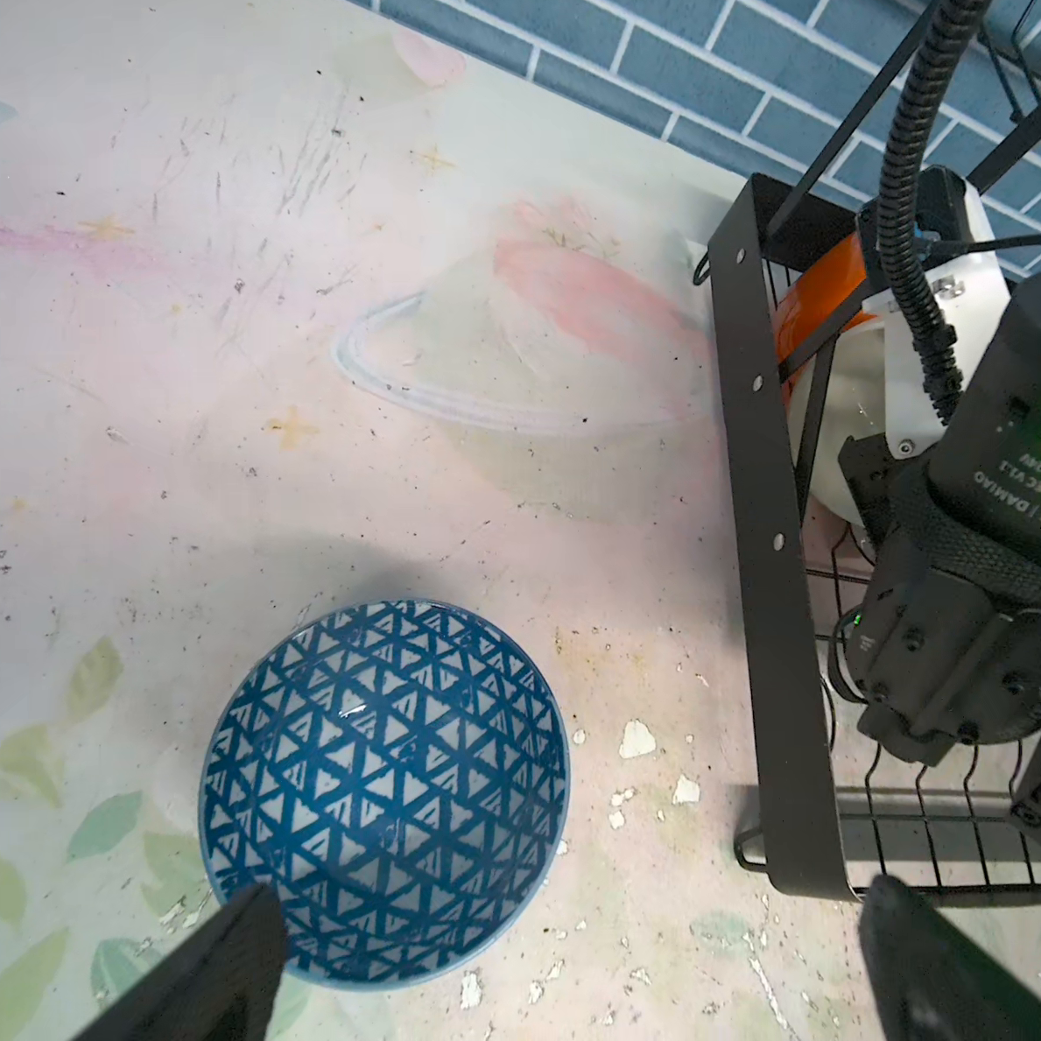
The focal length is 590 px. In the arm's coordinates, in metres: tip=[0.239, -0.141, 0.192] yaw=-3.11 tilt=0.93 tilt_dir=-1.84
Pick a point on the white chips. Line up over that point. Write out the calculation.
White chips: at (636, 742)
Going straight down, the gripper lands at: (424, 849)
Offset right in the picture ≈ 0.107 m
Offset up in the picture ≈ 0.045 m
Picture right, in the arm's axes = (cos(yaw), sin(yaw)) = (cos(-3.11), sin(-3.11)) = (-1.000, -0.032)
Picture up, in the arm's axes = (-sin(yaw), cos(yaw)) = (0.032, -1.000)
Move = offset right * picture right + offset up * picture up = 0.107 * (-1.000, -0.032) + 0.045 * (0.032, -1.000) = (-0.106, -0.048) m
Target = tip + move = (0.239, -0.141) + (-0.106, -0.048) = (0.133, -0.189) m
Length of the move = sqrt((-0.106)^2 + (-0.048)^2) = 0.116 m
Lined up before moving (within 0.02 m)? 0.116 >= 0.02, so no
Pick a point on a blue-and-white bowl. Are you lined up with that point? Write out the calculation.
Blue-and-white bowl: at (387, 790)
Going straight down, the gripper lands at: (424, 849)
Offset right in the picture ≈ -0.015 m
Offset up in the picture ≈ 0.020 m
Picture right, in the arm's axes = (cos(yaw), sin(yaw)) = (cos(-3.11), sin(-3.11)) = (-1.000, -0.032)
Picture up, in the arm's axes = (-sin(yaw), cos(yaw)) = (0.032, -1.000)
Move = offset right * picture right + offset up * picture up = -0.015 * (-1.000, -0.032) + 0.020 * (0.032, -1.000) = (0.016, -0.020) m
Target = tip + move = (0.239, -0.141) + (0.016, -0.020) = (0.255, -0.161) m
Length of the move = sqrt(0.016^2 + (-0.020)^2) = 0.026 m
Lined up (within 0.02 m)? 0.026 >= 0.02, so no
